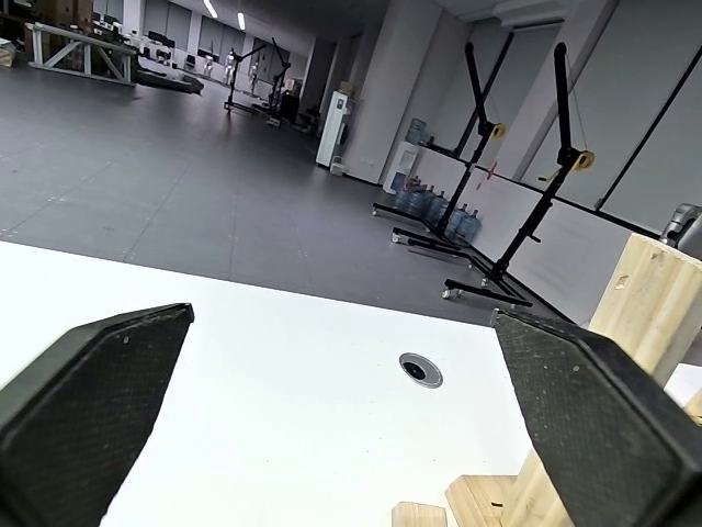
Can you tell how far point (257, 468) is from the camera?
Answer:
The camera is 0.246 m from point (257, 468).
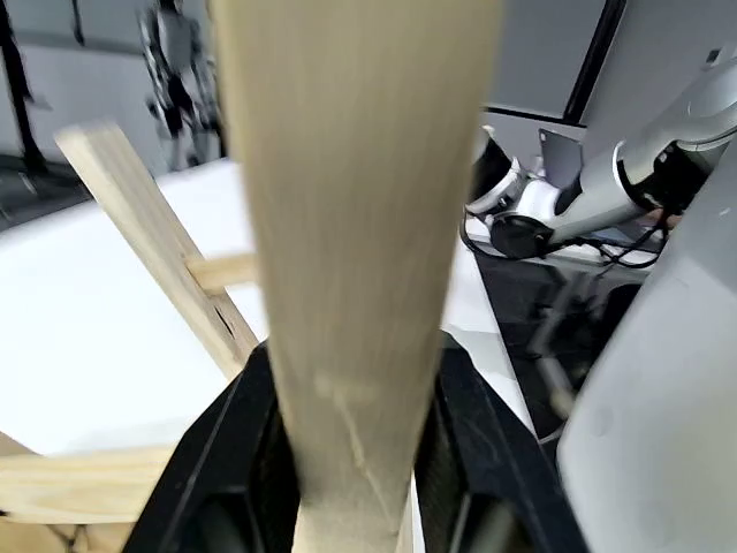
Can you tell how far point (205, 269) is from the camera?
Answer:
The camera is 0.151 m from point (205, 269).
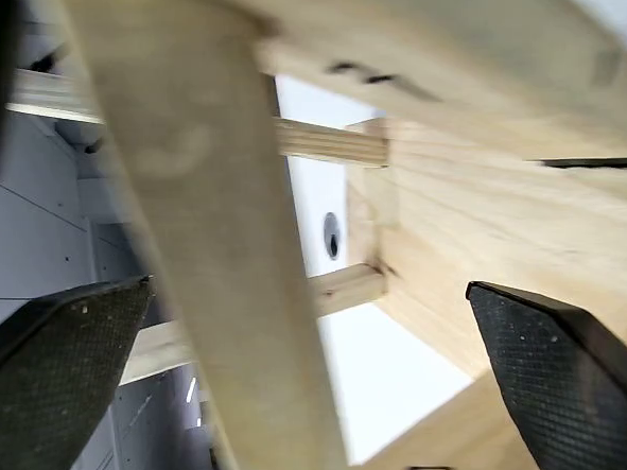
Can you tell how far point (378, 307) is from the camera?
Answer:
The camera is 0.295 m from point (378, 307).
